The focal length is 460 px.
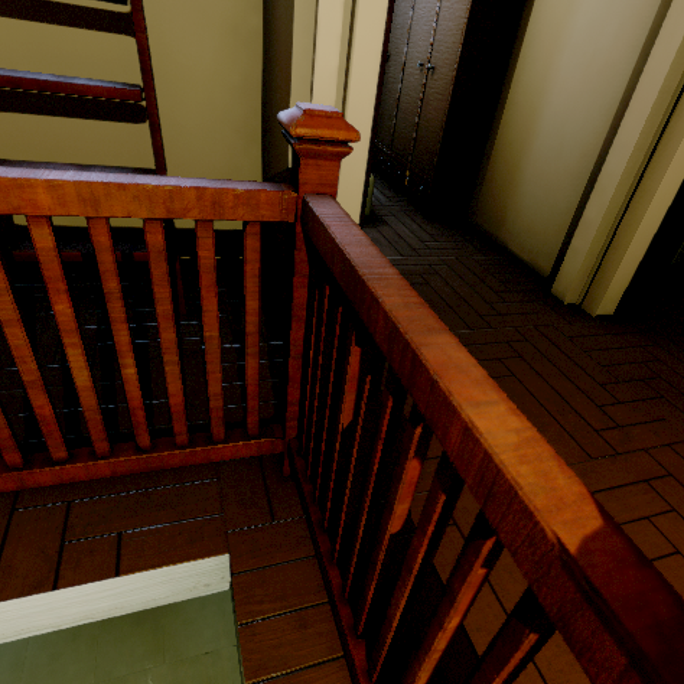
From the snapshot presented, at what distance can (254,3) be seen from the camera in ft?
7.76

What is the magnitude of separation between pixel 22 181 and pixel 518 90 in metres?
3.65

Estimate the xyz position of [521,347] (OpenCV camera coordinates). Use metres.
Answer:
(0.98, 0.03, 2.47)

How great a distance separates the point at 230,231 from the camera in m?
2.90

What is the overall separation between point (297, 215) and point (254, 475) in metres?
0.89

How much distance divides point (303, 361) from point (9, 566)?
0.93m

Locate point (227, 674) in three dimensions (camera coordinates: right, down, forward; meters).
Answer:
(-0.92, 2.68, 3.54)

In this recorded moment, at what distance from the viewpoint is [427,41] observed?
13.2ft

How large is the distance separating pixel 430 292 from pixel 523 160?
147cm

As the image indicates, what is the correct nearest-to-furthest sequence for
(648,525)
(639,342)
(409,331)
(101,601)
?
(409,331) → (101,601) → (648,525) → (639,342)

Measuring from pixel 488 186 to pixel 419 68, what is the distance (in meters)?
1.20

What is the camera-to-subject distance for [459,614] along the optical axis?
0.56 meters

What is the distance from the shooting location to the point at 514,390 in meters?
2.13

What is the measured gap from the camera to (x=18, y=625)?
1.19m

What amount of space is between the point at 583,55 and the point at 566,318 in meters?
1.65

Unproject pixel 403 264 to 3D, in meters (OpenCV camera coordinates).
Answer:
(0.43, -0.52, 3.24)

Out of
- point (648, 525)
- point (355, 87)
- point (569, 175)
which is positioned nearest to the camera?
point (648, 525)

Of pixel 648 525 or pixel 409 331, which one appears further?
pixel 648 525

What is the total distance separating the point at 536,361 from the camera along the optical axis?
2366mm

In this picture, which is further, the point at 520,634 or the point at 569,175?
the point at 569,175

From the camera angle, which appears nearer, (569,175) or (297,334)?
(297,334)

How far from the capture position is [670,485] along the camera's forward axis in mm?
1701

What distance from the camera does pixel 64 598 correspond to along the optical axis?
1.19 m
